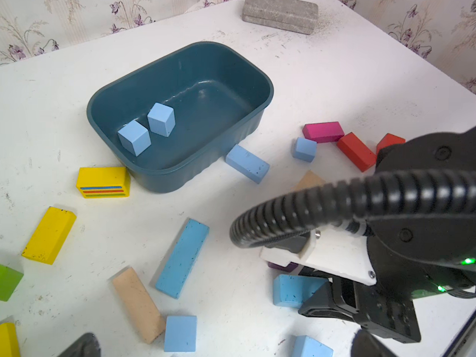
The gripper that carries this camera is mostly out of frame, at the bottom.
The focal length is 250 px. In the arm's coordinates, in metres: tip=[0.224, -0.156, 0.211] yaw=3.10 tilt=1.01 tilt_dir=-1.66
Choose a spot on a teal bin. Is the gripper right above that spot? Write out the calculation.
Teal bin: pixel (182, 61)
Spot straight below the gripper: (213, 356)
Gap right in the image ~ -0.059 m
Gap up in the image ~ 0.381 m
Image right, in the arm's axes = (cos(yaw), sin(yaw)) = (cos(3.10), sin(3.10)) = (-0.999, 0.042)
Image up, in the arm's axes = (-sin(yaw), cos(yaw)) = (-0.042, -0.999)
Move = gap right * image right + gap up * image up = -0.059 * (-0.999, 0.042) + 0.381 * (-0.042, -0.999) = (0.043, -0.383) m
Goal = tip + move = (0.224, -0.156) + (0.043, -0.383) = (0.267, -0.539) m
Distance to move = sqrt(0.043**2 + (-0.383)**2) = 0.385 m
Lined up (within 0.02 m)? 0.385 >= 0.02, so no
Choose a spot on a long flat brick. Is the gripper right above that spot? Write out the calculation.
Long flat brick: pixel (181, 257)
Spot straight below the gripper: (213, 356)
Gap right in the image ~ -0.040 m
Gap up in the image ~ 0.094 m
Image right, in the arm's axes = (cos(yaw), sin(yaw)) = (cos(3.10), sin(3.10)) = (-0.999, 0.042)
Image up, in the arm's axes = (-sin(yaw), cos(yaw)) = (-0.042, -0.999)
Move = gap right * image right + gap up * image up = -0.040 * (-0.999, 0.042) + 0.094 * (-0.042, -0.999) = (0.036, -0.096) m
Goal = tip + move = (0.224, -0.156) + (0.036, -0.096) = (0.260, -0.252) m
Distance to move = sqrt(0.036**2 + (-0.096)**2) = 0.103 m
Lined up (within 0.02 m)? 0.103 >= 0.02, so no
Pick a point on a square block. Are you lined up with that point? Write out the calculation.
Square block: pixel (180, 334)
Spot straight below the gripper: (213, 356)
Gap right in the image ~ -0.034 m
Gap up in the image ~ 0.018 m
Image right, in the arm's axes = (cos(yaw), sin(yaw)) = (cos(3.10), sin(3.10)) = (-0.999, 0.042)
Image up, in the arm's axes = (-sin(yaw), cos(yaw)) = (-0.042, -0.999)
Move = gap right * image right + gap up * image up = -0.034 * (-0.999, 0.042) + 0.018 * (-0.042, -0.999) = (0.033, -0.019) m
Goal = tip + move = (0.224, -0.156) + (0.033, -0.019) = (0.257, -0.175) m
Distance to move = sqrt(0.033**2 + (-0.019)**2) = 0.038 m
Lined up (within 0.02 m)? 0.038 >= 0.02, so no
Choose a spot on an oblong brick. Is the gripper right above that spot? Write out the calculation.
Oblong brick: pixel (247, 163)
Spot straight below the gripper: (213, 356)
Gap right in the image ~ 0.044 m
Gap up in the image ~ 0.226 m
Image right, in the arm's axes = (cos(yaw), sin(yaw)) = (cos(3.10), sin(3.10)) = (-0.999, 0.042)
Image up, in the arm's axes = (-sin(yaw), cos(yaw)) = (-0.042, -0.999)
Move = gap right * image right + gap up * image up = 0.044 * (-0.999, 0.042) + 0.226 * (-0.042, -0.999) = (-0.053, -0.224) m
Goal = tip + move = (0.224, -0.156) + (-0.053, -0.224) = (0.171, -0.380) m
Distance to move = sqrt((-0.053)**2 + (-0.224)**2) = 0.230 m
Lined up (within 0.02 m)? 0.230 >= 0.02, so no
